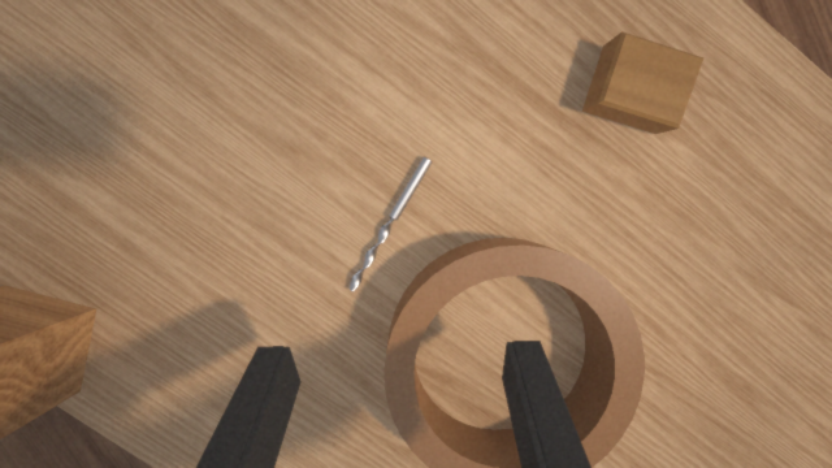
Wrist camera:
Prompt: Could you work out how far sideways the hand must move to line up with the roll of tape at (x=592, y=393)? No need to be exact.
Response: right: 0.08 m

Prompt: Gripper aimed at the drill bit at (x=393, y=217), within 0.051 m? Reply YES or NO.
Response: YES

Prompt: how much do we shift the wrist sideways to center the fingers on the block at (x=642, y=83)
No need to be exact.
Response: right: 0.09 m

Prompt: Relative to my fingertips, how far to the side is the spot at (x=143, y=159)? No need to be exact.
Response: left: 0.11 m

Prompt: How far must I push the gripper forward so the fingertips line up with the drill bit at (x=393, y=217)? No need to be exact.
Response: 0.05 m

